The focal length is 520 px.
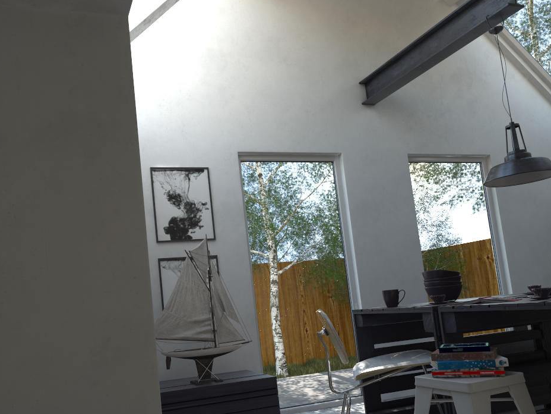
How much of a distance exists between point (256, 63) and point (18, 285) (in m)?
3.22

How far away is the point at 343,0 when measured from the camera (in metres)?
5.06

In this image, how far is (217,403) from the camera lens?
3.15 metres

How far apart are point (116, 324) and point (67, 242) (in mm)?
361

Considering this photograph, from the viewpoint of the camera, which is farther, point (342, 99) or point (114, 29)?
point (342, 99)

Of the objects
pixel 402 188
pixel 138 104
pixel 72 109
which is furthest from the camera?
pixel 402 188

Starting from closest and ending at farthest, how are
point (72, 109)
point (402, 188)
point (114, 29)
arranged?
1. point (72, 109)
2. point (114, 29)
3. point (402, 188)

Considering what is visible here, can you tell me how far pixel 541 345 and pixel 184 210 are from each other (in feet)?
8.17

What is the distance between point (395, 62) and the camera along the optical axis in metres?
4.58

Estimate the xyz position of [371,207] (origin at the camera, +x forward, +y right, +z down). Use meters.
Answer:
(4.72, 0.84, 0.01)

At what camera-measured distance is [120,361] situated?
73.8 inches

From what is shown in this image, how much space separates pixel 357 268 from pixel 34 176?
3.16 meters

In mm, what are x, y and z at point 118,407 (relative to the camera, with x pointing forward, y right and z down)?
(1838, -591, 748)

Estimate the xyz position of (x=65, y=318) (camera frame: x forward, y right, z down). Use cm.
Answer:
(183, -78, 41)

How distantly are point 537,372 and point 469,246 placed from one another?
2.40 metres

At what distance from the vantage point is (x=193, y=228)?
3.97 meters

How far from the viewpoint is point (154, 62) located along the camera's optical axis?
4.13 metres

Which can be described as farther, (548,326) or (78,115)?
(548,326)

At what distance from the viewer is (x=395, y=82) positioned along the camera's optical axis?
14.8 ft

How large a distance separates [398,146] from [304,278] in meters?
1.56

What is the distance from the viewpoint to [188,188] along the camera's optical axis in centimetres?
402

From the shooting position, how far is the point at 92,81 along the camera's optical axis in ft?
6.77

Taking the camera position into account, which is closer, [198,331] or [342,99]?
[198,331]
